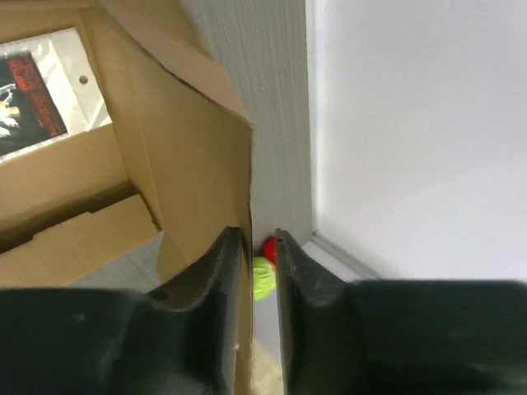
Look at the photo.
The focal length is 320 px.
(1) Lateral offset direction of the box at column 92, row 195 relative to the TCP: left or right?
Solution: Going by the photo, left.
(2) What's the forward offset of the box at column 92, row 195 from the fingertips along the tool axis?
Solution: 17.0 cm from the fingertips.
